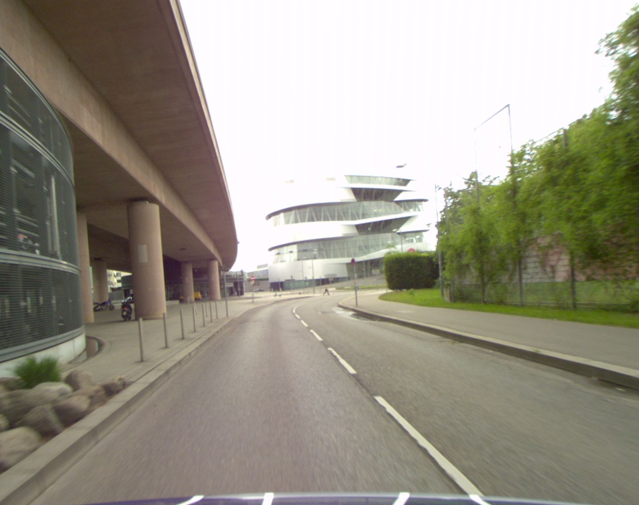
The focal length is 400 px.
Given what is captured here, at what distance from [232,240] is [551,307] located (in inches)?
2404

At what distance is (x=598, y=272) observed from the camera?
1299 cm

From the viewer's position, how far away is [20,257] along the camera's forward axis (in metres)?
7.13

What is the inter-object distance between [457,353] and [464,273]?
1156 centimetres

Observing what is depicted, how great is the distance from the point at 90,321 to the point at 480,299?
73.8 feet

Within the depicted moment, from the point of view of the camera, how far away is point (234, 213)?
4668cm

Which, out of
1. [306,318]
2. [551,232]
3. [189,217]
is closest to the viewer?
[551,232]

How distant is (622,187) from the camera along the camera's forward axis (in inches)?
481

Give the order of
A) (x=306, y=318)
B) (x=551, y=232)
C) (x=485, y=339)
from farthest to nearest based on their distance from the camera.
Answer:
(x=306, y=318), (x=551, y=232), (x=485, y=339)

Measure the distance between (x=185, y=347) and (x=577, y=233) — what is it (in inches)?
481

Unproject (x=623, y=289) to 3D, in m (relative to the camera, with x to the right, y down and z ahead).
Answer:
(8.48, 1.13, 12.59)

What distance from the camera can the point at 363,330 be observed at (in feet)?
50.1

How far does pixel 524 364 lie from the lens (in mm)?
7840

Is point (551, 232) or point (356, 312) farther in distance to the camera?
point (356, 312)

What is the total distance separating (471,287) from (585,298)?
6.03 m

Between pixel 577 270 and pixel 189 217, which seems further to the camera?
pixel 189 217

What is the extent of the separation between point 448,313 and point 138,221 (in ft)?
60.7

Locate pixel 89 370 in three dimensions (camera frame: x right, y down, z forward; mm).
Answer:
(-5128, 2586, 8041)

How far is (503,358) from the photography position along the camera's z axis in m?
8.53

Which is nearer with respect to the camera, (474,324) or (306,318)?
(474,324)

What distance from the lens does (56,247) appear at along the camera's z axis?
354 inches

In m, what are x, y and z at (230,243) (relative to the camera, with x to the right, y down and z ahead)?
(-17.47, -1.57, 74.38)

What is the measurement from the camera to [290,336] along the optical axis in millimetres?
14028
